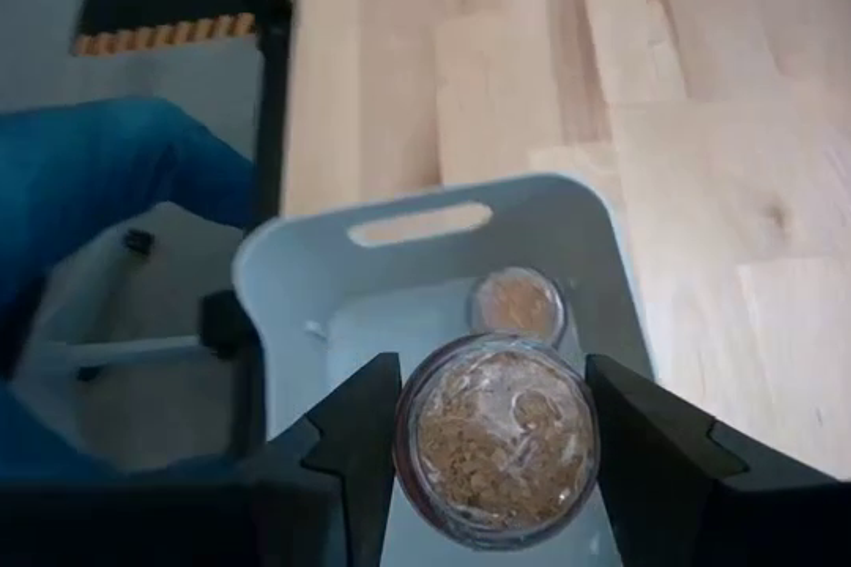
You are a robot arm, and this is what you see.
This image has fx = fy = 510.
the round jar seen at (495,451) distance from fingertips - 3 centimeters
